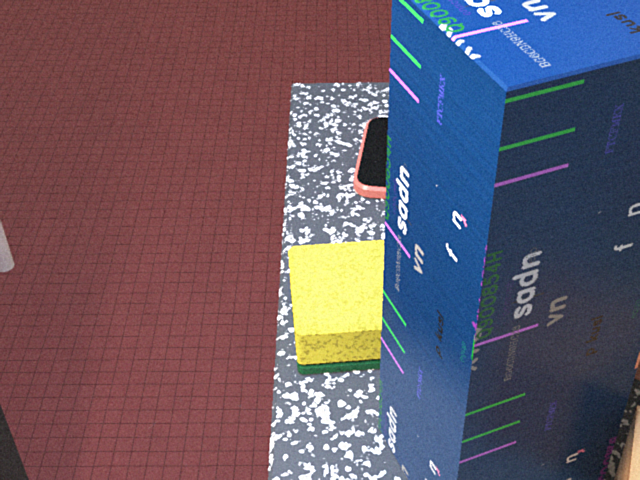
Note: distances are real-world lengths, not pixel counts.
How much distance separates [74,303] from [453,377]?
1.160 metres

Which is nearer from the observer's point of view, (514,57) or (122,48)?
(514,57)

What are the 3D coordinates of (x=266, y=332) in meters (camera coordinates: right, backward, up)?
(-0.076, -1.350, -0.132)

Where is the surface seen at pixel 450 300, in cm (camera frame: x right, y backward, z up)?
(4.2, -30.2, -1.9)

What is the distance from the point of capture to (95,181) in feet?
5.337

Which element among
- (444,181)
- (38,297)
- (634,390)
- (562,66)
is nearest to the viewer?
(562,66)

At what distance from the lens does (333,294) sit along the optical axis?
0.440 metres

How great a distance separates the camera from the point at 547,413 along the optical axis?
0.336 metres

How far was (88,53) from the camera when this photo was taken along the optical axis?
1957 millimetres

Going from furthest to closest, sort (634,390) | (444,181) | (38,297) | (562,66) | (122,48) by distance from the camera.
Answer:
(122,48), (38,297), (634,390), (444,181), (562,66)

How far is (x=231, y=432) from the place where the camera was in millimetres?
1218

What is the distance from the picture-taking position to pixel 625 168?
26.9cm

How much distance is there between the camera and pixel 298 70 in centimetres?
188.9

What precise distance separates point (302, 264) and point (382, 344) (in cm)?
8.8

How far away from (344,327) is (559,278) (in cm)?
15.1

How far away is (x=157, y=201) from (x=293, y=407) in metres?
1.191

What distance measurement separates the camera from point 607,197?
27.4 cm

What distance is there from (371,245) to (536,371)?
6.35 inches

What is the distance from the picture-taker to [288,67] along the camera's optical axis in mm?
1899

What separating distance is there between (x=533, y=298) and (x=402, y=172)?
59 mm

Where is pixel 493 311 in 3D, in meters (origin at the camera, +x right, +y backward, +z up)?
(0.053, -0.287, -0.022)

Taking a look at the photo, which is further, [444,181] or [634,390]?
[634,390]
